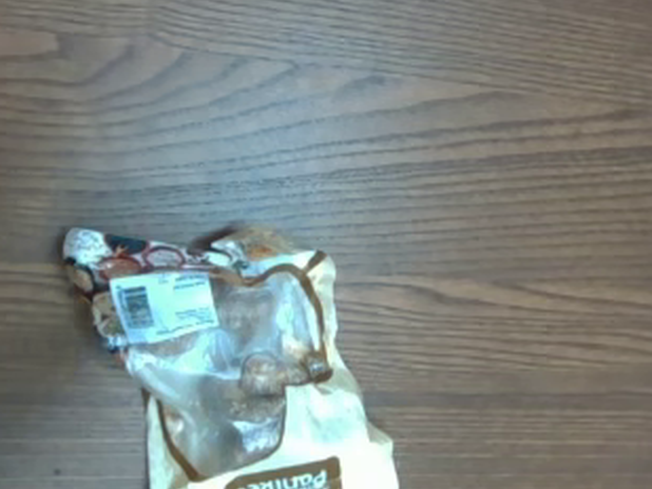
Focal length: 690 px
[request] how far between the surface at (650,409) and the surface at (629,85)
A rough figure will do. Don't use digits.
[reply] two hundred twenty-four millimetres
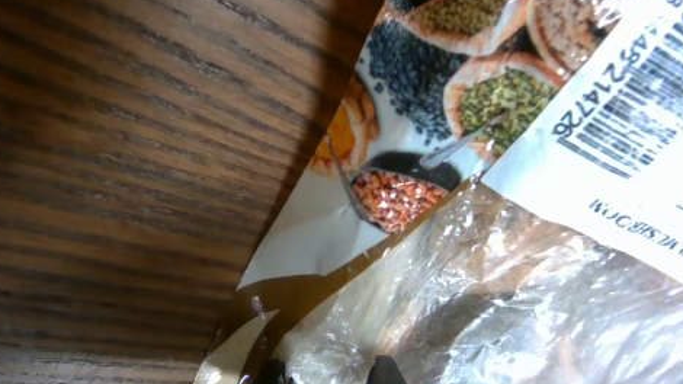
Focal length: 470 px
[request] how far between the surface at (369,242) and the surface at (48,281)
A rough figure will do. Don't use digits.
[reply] fifty-four millimetres
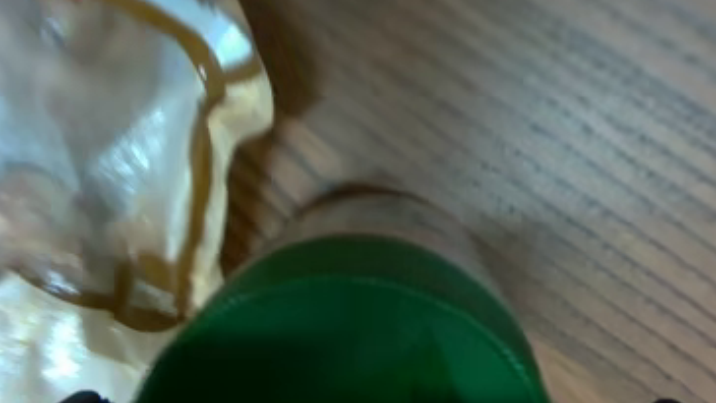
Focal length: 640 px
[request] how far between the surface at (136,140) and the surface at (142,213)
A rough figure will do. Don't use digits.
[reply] seventeen millimetres
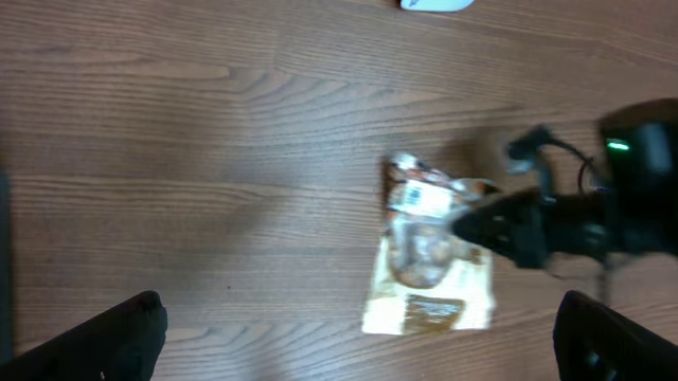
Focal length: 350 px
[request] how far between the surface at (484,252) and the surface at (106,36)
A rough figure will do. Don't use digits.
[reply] four hundred ninety-seven millimetres
